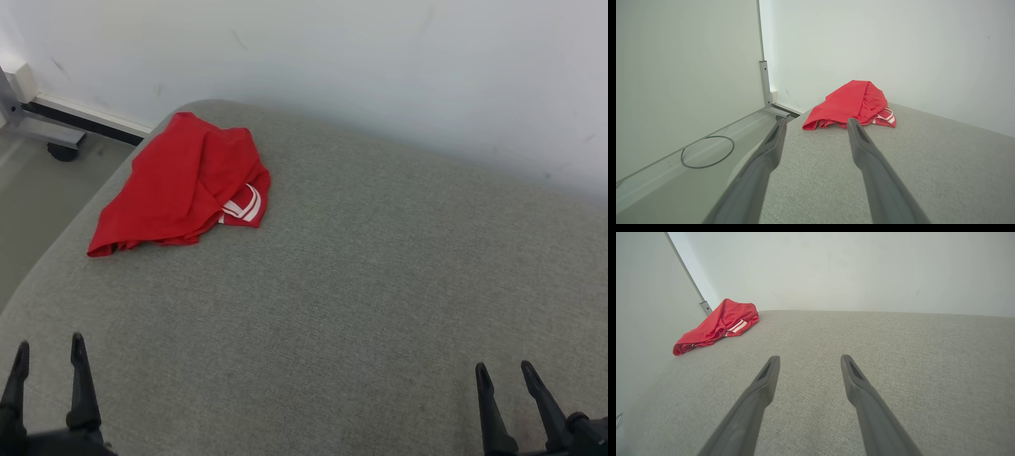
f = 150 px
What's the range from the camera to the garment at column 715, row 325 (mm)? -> Around 421 mm.
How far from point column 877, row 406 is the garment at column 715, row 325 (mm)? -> I'd say 482 mm.
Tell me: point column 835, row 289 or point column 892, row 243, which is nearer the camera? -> Point column 892, row 243, I think.
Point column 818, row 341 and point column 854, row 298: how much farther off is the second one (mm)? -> I'd say 256 mm.
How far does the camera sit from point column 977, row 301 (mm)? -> About 375 mm from the camera.
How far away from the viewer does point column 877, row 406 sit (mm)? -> Close to 70 mm.
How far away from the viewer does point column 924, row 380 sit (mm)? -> Point column 924, row 380 sits about 172 mm away.
